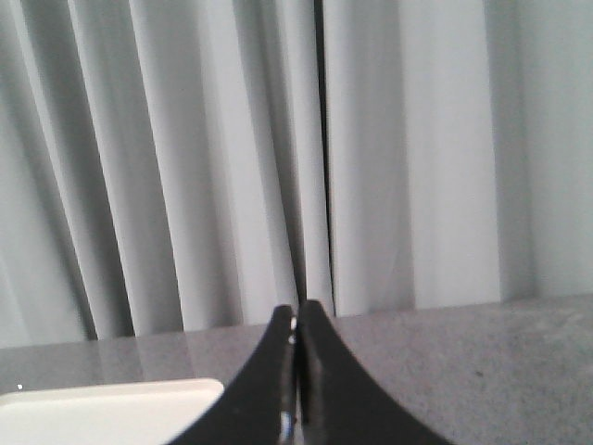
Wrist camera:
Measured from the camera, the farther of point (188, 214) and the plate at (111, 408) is point (188, 214).
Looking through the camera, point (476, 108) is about 62.2 cm away.
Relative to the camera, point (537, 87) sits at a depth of 64.9 cm.
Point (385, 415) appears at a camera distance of 6.6 cm.
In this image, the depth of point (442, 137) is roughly 65.3 cm.
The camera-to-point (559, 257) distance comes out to 67.4 cm.
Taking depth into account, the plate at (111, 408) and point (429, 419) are 33.8 cm apart.
